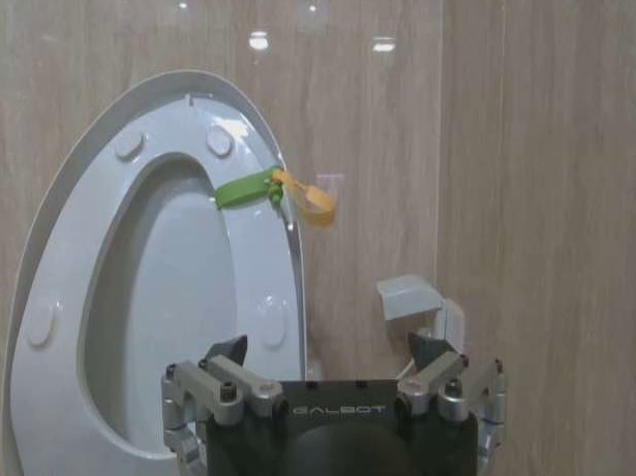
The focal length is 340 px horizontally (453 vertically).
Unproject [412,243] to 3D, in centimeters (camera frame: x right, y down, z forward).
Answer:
(20.0, 0.8, 70.7)

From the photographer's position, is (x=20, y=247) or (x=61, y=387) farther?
(x=20, y=247)

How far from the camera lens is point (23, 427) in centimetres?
39.4

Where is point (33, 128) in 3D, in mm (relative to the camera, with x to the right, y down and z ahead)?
(-619, -179, 720)

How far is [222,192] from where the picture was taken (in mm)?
441

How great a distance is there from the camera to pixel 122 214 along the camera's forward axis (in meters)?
0.467

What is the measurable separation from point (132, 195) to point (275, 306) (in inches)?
9.64

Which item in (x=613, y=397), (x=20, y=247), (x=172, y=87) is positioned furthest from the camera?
(x=20, y=247)

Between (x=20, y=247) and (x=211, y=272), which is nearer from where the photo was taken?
(x=211, y=272)

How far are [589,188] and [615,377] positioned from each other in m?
0.134

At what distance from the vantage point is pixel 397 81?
714 mm

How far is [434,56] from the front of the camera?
71.0 cm

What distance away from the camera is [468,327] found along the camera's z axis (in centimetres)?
55.7

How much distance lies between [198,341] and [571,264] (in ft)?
1.510

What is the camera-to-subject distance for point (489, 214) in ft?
1.667

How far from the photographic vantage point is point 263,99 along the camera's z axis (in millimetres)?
729

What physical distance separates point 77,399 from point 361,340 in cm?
49.4

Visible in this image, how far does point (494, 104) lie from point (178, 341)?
0.537 metres

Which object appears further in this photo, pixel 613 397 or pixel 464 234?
pixel 464 234

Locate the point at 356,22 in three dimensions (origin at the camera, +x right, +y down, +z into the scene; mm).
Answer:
(83, -349, 720)

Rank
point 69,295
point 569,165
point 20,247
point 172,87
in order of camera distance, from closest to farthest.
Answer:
point 569,165 → point 69,295 → point 172,87 → point 20,247

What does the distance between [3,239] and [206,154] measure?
0.580 m

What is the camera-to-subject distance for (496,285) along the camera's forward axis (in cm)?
48.2
